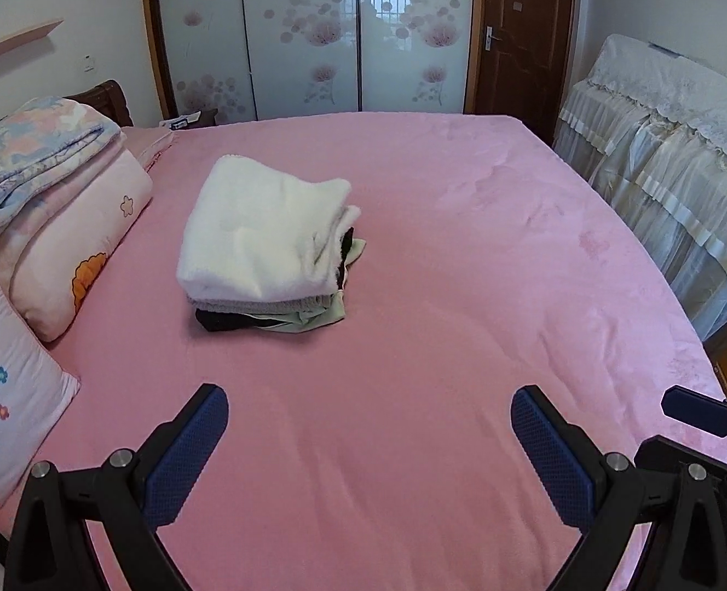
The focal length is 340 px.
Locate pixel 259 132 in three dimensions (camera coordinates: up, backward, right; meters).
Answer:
(0.705, -1.292, -0.454)

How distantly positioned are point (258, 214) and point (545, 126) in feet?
10.188

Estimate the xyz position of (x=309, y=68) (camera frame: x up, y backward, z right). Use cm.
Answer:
(143.9, -177.1, -34.9)

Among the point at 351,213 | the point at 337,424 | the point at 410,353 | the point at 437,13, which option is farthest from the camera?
the point at 437,13

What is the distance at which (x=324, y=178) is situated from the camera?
95.4cm

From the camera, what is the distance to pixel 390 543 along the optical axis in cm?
33.4

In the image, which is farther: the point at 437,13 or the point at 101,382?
the point at 437,13

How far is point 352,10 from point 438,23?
21.15 inches

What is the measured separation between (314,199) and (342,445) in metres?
0.417

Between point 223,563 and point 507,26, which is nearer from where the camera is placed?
point 223,563

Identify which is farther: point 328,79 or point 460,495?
point 328,79

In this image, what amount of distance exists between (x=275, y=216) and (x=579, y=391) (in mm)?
605

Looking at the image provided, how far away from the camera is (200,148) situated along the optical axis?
4.027 feet

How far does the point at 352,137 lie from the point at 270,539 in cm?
125.1

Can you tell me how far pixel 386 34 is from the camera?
1.609m

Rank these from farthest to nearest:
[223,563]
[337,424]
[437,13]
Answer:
[437,13]
[337,424]
[223,563]

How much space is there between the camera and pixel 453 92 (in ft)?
6.201

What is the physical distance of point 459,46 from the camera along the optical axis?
1.649 metres

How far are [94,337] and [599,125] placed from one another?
2215 mm

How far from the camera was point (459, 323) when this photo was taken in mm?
569

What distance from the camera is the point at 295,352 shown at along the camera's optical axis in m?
0.543

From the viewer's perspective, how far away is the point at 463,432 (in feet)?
1.418

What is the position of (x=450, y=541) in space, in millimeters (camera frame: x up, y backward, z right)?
(-308, -328, 108)
